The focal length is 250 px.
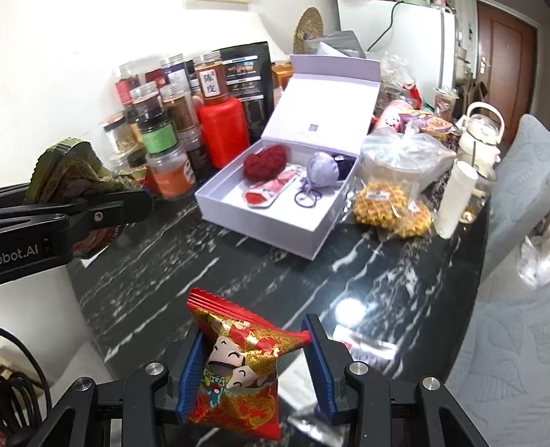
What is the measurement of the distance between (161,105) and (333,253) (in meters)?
0.446

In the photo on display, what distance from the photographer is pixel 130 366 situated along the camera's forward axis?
0.850ft

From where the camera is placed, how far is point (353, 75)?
50.3 cm

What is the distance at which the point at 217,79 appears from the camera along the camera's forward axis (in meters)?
0.451

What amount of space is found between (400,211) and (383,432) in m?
0.368

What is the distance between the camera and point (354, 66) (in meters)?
0.481

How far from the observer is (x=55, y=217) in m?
0.065

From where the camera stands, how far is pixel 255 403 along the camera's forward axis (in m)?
0.077

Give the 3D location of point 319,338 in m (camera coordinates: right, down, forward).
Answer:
(0.018, 0.043, 0.088)

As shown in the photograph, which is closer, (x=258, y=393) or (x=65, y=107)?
(x=258, y=393)

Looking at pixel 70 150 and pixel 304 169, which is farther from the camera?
pixel 304 169

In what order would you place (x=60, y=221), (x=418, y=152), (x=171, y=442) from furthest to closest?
(x=418, y=152) → (x=171, y=442) → (x=60, y=221)

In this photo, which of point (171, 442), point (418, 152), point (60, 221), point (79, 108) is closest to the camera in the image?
point (60, 221)

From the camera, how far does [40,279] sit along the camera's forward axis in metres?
0.443

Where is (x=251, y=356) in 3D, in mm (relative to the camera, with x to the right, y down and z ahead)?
(-8, 45, 76)

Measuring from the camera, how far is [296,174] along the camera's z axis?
514mm

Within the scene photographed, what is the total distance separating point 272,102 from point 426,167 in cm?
38.3

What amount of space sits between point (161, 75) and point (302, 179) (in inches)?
17.76

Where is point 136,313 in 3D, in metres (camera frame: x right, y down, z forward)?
(-0.208, 0.132, 0.321)

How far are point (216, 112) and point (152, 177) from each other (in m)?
0.192

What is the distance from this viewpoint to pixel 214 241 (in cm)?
41.1

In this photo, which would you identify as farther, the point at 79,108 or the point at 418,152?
the point at 79,108

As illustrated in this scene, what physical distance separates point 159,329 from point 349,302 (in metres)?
0.262
